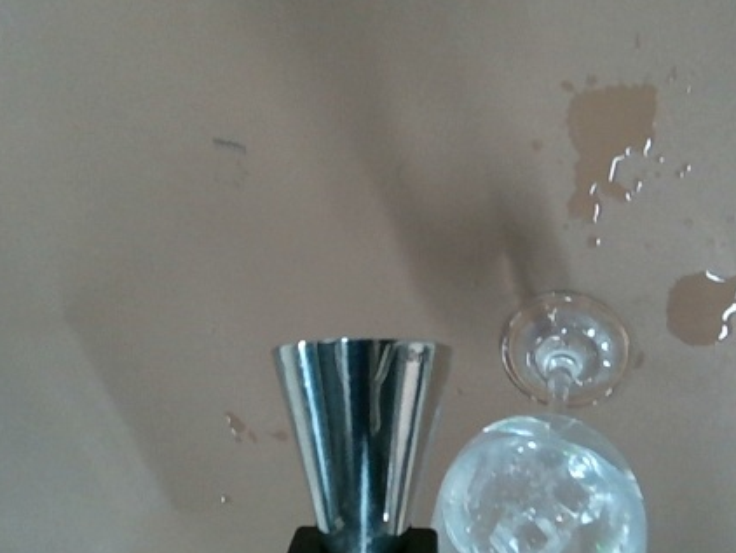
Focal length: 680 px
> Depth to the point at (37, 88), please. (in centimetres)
41.0
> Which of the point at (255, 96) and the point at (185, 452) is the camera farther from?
point at (185, 452)
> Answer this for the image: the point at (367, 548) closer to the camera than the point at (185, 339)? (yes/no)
yes
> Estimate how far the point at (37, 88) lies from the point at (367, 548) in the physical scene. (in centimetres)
36.9
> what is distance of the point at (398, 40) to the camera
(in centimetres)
33.5
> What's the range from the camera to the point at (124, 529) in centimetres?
53.6
